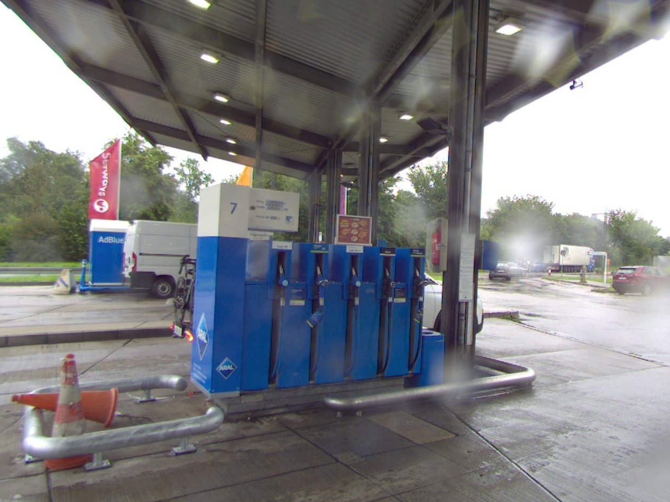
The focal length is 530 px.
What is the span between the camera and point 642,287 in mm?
28742

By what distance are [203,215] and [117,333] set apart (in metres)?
5.22

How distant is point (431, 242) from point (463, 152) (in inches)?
44.8

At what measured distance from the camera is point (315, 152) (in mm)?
20917

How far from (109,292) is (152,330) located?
1087cm

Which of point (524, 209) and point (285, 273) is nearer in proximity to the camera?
point (285, 273)

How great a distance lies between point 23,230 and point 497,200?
59.1m

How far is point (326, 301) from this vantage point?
5.22m

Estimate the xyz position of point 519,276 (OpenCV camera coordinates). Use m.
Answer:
(19.84, 2.64, 55.40)

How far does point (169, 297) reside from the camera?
7.77 meters

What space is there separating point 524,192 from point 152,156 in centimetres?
5457

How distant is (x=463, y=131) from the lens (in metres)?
6.40

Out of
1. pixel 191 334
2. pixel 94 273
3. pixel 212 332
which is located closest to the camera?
pixel 212 332

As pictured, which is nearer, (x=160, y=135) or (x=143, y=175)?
(x=160, y=135)

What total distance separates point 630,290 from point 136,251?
25564mm

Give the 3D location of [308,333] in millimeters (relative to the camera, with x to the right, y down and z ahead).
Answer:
(-250, 784, 5230)

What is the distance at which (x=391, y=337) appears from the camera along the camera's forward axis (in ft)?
18.3

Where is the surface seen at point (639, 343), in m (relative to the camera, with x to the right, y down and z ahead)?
(5.35, 1.56, 8.94)

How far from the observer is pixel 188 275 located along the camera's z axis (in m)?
4.62

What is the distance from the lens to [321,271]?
5148 mm

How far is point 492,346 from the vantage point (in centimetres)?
843

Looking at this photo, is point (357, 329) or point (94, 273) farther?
point (94, 273)

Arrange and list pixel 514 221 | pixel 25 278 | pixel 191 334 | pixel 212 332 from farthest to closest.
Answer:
pixel 514 221 > pixel 25 278 > pixel 191 334 > pixel 212 332
